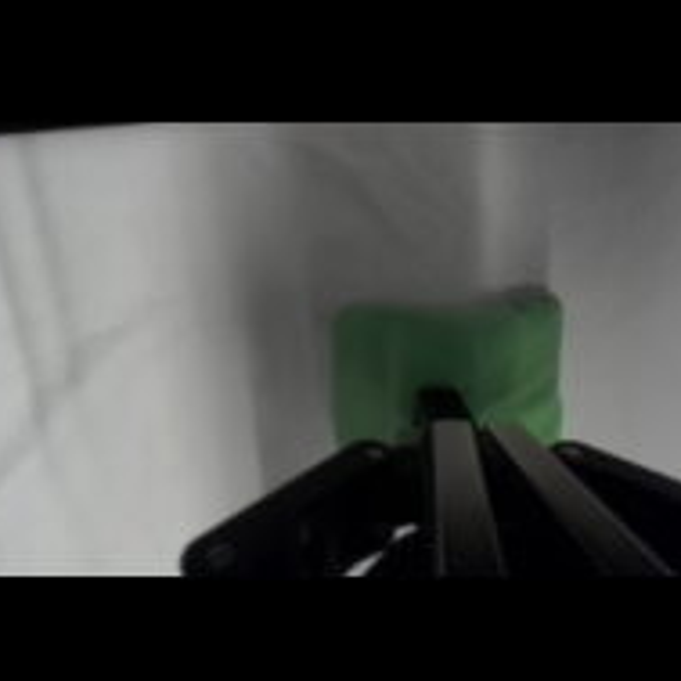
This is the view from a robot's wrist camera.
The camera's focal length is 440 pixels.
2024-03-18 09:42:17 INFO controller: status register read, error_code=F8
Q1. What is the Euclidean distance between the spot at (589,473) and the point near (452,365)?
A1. I'd say 60 millimeters.

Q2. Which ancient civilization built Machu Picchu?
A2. The Inca

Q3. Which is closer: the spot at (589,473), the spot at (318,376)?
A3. Should be the spot at (589,473).

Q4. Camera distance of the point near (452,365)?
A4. 151 millimeters from the camera.

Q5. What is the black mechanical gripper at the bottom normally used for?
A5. Grasping and moving objects

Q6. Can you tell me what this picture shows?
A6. A dark robotic gripper is positioned over a green, roughly rectangular item that looks like cloth, on a pale surface.

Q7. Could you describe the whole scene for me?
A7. A black gripper with grey parts reaches in from the bottom of a dim, blurry view. In front of it is a soft-looking green item, roughly rectangular, on a white or grey surface with creases and shadows. Black bands run along the top and bottom of the picture.

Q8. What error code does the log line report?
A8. F8

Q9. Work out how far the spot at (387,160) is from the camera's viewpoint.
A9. Looks like 180 millimeters.

